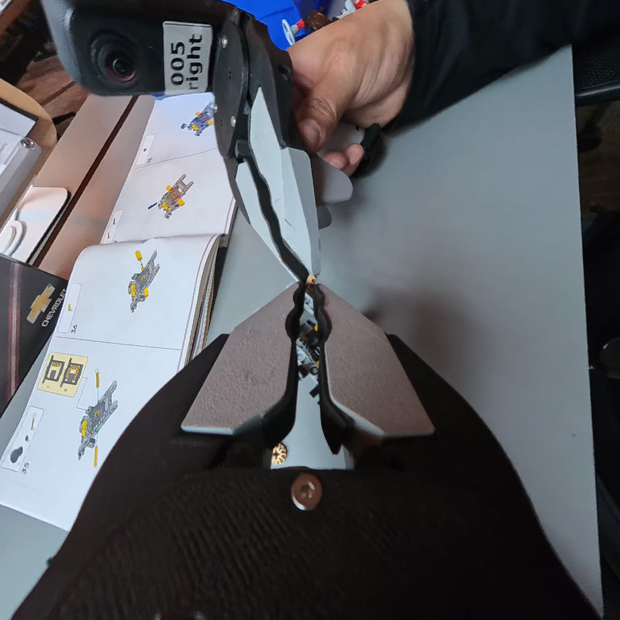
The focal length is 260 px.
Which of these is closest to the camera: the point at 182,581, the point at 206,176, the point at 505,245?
the point at 182,581

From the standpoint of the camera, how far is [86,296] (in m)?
0.285

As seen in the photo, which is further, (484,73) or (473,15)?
(484,73)

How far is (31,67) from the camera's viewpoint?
9.496ft

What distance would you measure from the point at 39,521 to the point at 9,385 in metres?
0.148

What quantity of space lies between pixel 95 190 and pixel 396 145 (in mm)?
423

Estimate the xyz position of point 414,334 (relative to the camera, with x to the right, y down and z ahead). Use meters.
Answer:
(0.072, 0.017, 0.179)

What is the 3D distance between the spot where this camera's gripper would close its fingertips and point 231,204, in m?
0.177

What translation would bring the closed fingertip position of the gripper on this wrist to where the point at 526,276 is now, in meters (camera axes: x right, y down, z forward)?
(0.141, -0.007, 0.017)

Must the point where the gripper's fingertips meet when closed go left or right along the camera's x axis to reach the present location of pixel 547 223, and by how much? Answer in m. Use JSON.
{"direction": "right", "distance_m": 0.161}

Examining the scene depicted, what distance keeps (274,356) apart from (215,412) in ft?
0.081

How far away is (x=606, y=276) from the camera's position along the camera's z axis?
0.195 m

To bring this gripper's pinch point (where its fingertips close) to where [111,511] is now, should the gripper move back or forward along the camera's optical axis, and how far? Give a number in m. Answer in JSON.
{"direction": "back", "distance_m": 0.102}

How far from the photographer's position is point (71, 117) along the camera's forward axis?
220.7cm

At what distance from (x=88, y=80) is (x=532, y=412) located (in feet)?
0.987

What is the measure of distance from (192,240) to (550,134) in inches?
12.25

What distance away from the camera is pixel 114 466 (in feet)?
0.187

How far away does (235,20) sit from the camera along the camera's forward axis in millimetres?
144

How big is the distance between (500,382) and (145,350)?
0.278 meters

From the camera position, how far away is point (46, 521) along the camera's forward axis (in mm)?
215

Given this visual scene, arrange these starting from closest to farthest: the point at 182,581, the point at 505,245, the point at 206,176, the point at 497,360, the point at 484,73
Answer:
the point at 182,581
the point at 497,360
the point at 505,245
the point at 484,73
the point at 206,176

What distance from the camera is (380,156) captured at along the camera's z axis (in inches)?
9.46

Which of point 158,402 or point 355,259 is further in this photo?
point 355,259

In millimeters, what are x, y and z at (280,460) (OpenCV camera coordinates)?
(-20, 102, 176)

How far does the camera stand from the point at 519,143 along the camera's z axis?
20.2 cm

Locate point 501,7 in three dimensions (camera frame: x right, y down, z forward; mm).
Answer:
(133, -209, 180)
